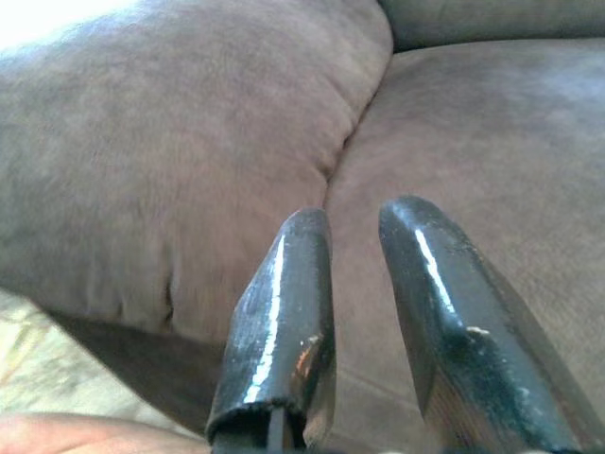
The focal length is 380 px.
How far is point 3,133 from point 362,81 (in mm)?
310

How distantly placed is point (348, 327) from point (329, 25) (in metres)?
0.300

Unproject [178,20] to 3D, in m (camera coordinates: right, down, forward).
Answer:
(-0.083, -0.134, 0.254)

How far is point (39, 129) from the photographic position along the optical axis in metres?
0.174

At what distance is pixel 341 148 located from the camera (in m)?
0.315

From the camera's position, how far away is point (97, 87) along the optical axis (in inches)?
7.55

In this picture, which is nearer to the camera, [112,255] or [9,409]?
[112,255]

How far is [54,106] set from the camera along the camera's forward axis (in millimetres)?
181

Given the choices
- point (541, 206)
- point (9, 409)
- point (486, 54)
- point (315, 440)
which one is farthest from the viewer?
point (9, 409)

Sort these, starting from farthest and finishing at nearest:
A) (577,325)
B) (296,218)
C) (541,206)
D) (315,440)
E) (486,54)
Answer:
(486,54)
(541,206)
(577,325)
(296,218)
(315,440)

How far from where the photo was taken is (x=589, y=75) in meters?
0.358

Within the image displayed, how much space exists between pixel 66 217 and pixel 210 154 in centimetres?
7.2

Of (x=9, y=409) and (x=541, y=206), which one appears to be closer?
(x=541, y=206)

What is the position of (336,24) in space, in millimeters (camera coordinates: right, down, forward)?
(35, -204, 393)

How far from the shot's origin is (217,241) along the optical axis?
0.620ft

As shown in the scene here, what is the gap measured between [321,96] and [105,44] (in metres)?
0.152

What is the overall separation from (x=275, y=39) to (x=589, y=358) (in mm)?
290

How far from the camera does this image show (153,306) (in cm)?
18.1

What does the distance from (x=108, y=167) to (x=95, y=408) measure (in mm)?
675

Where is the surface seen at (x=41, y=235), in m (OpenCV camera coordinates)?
(-0.117, 0.007, 0.169)

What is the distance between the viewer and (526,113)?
319 mm

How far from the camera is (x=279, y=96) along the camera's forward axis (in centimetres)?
25.4

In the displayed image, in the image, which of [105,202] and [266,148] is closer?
[105,202]
